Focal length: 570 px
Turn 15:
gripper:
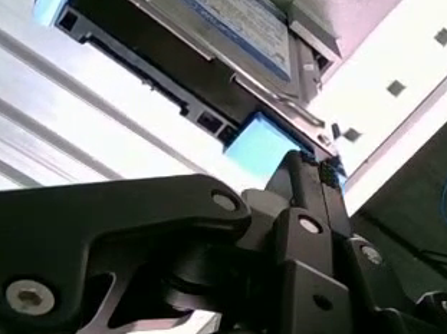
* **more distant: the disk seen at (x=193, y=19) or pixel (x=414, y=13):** Pixel (x=414, y=13).
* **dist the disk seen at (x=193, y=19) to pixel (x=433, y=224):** 1270 mm.
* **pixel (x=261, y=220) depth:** 127 mm.
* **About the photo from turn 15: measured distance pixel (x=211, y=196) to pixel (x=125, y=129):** 266 mm.
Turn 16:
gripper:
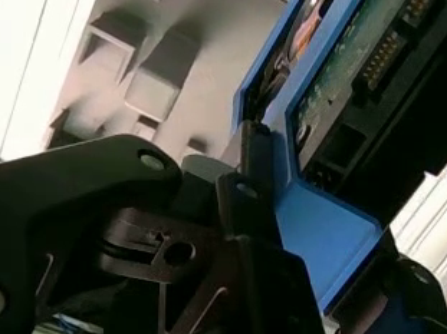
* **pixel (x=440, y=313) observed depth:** 117 mm.
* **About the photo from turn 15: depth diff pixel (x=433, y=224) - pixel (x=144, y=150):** 965 mm.
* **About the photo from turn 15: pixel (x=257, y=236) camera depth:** 119 mm.
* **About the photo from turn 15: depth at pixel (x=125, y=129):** 372 mm.
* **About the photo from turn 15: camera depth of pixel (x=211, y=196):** 115 mm.
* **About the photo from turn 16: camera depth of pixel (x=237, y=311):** 86 mm.
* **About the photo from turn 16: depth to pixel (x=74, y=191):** 99 mm.
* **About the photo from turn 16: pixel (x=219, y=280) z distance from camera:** 98 mm.
